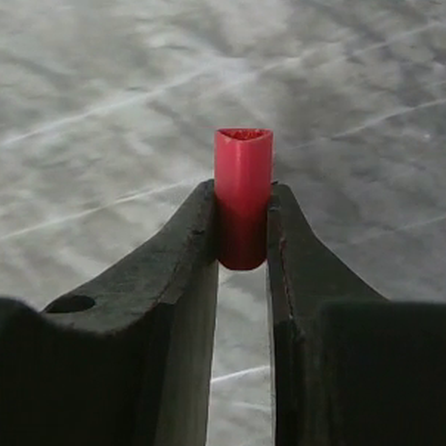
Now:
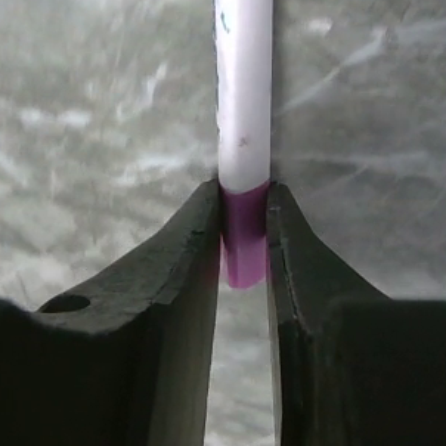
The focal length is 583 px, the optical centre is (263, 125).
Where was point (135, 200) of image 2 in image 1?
[367, 4]
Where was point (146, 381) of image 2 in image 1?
on the gripper
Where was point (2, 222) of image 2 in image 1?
[204, 5]
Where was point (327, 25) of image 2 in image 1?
out of view
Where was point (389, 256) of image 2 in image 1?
out of view
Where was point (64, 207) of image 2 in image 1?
out of view
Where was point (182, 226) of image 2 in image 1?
on the gripper
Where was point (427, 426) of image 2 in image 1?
on the gripper
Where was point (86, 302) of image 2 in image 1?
on the gripper
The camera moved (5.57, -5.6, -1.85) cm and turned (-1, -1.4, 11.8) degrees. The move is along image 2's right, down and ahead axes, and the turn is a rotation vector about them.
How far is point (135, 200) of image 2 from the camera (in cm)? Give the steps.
In image 1: (367, 4)
Lens distortion: small
Corrected for the turn = (367, 4) rotated by (1, 1.4, -11.8) degrees = (354, -27)
Parallax in y = -27 - 200 = -227 px
Pixels from centre = -27 - 125 = -152 px
Depth = (focal length × move down - pixels from centre × move ahead) / parallax = (583 × (-5.6) - (-152) × (-1.85)) / (-227) = (-3264.8 - 281.2) / (-227) = -3546 / (-227) = 15.6 cm
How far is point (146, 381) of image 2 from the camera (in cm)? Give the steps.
In image 1: it moves with the camera, so can't triangulate
Estimated depth ≈ 6.0 cm
